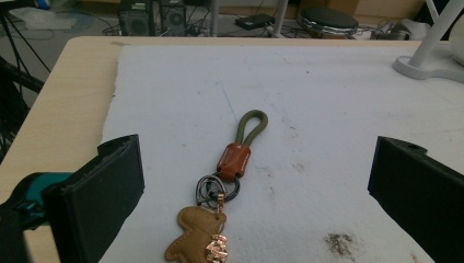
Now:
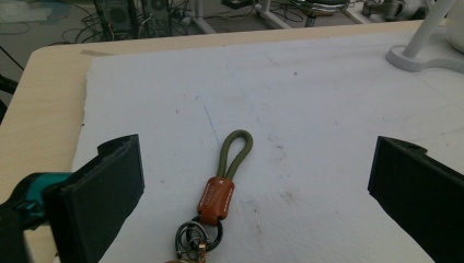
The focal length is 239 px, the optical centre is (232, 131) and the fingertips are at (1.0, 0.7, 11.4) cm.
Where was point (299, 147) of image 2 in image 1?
[310, 129]
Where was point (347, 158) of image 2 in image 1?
[355, 142]
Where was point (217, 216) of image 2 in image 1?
[235, 173]
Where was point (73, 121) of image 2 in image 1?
[104, 95]
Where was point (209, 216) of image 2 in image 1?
[227, 173]
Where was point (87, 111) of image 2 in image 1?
[117, 85]
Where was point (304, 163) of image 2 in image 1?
[315, 143]
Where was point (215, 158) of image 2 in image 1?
[232, 130]
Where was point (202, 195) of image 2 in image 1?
[222, 157]
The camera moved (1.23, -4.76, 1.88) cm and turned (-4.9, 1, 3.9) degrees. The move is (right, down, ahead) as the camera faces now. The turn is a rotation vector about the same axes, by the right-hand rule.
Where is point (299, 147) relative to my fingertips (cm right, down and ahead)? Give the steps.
In image 1: (310, 129)
Lens distortion: small
With the camera's turn undone = (310, 129) rotated by (4.9, -1, -3.9) degrees = (305, 103)
Parallax in y = 103 - 147 = -44 px
Pixels from centre = 103 - 131 = -28 px
Depth = (focal length * move down - pixels from centre * move ahead) / parallax = (239 * (-4.76) - (-28) * 1.88) / (-44) = (-1137.64 - (-52.64)) / (-44) = -1085 / (-44) = 24.7 cm
Right of the camera = (x - centre x) * depth / focal length = (299 - 232) * 24.7 / 239 = 6.9 cm
Down from the camera = (y - centre y) * depth / focal length = (147 - 131) * 24.7 / 239 = 1.7 cm
Offset = (right, down, depth) - fingertips = (6.9, 1.7, 24.7) - (1.0, 0.7, 11.4) = (5.9, 1.0, 13.3) cm
Between the fingers? no
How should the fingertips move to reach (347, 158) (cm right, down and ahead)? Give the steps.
In image 1: (355, 142)
Lens distortion: small
With the camera's turn undone = (355, 142) rotated by (4.9, -1, -3.9) degrees = (350, 113)
Parallax in y = 113 - 158 = -45 px
Pixels from centre = 113 - 131 = -18 px
Depth = (focal length * move down - pixels from centre * move ahead) / parallax = (239 * (-4.76) - (-18) * 1.88) / (-45) = (-1137.64 - (-33.84)) / (-45) = -1103.8 / (-45) = 24.5 cm
Right of the camera = (x - centre x) * depth / focal length = (347 - 232) * 24.5 / 239 = 11.8 cm
Down from the camera = (y - centre y) * depth / focal length = (158 - 131) * 24.5 / 239 = 2.8 cm
Offset = (right, down, depth) - fingertips = (11.8, 2.8, 24.5) - (1.0, 0.7, 11.4) = (10.8, 2.1, 13.1) cm
Between the fingers? no
